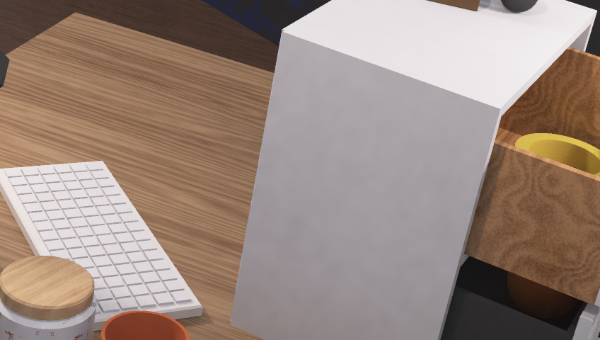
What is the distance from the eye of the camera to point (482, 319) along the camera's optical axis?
118.7 cm

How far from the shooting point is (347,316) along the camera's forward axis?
1229 mm

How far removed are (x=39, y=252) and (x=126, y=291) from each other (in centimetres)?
10.9

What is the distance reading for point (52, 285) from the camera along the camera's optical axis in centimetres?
112.6

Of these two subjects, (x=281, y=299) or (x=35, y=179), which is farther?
(x=35, y=179)

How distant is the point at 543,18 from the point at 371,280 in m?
0.325

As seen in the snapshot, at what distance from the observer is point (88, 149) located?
1565 mm

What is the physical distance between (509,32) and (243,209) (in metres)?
0.409

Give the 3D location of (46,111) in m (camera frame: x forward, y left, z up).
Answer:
(1.632, 0.319, 0.073)

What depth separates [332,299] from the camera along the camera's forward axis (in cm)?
123.0

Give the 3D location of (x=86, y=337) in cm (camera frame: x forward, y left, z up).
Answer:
(113.9, 18.7, -14.7)

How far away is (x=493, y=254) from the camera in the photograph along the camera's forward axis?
115.8 centimetres

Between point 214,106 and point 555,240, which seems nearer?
point 555,240

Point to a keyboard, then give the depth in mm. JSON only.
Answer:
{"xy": [97, 237], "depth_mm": 1367}

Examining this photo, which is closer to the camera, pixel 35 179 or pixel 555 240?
pixel 555 240

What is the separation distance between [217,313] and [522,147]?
1.157ft

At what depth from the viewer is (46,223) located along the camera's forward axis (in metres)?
1.371

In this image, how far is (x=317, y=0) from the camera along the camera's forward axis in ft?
13.705
